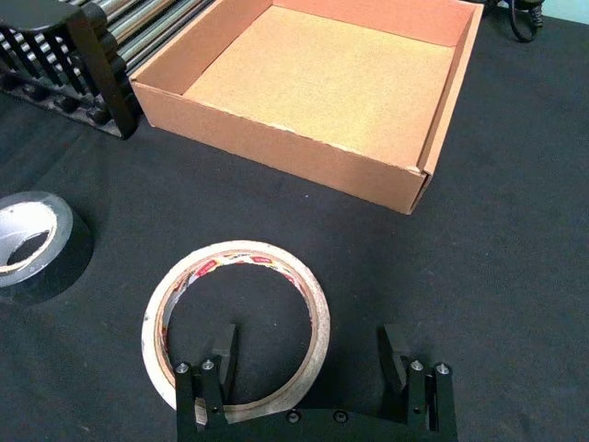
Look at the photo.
Question: Is pixel 340,191 more remote from the camera than pixel 286,256? (Y/N)
Answer: Y

Question: When you look at this photo, can you tell me which of the two, pixel 534,94 or pixel 222,252, is positioned farther away from the camera that took it? Reply in plain English.
Answer: Between pixel 534,94 and pixel 222,252, the object deeper in the scene is pixel 534,94.

Question: What's the camera's distance to pixel 25,303? Reply in plain English.
Answer: In camera coordinates, pixel 25,303 has a depth of 0.192 meters.

Question: Length of the straight line joining pixel 534,94 and pixel 340,191? Reply in plain English.
Answer: In the real scene, pixel 534,94 and pixel 340,191 are separated by 0.193 meters, point to point.

Question: Along the viewing direction, how far away is pixel 312,158? Reply in plain English.
Answer: The depth of pixel 312,158 is 0.220 meters.

Question: How long would a straight line from pixel 25,303 to pixel 286,256 be? Reply in plain English.
Answer: From pixel 25,303 to pixel 286,256 it is 0.142 meters.

Question: Does the gap between the lens and pixel 16,76 exceed 0.1 meters? (Y/N)
Answer: Y

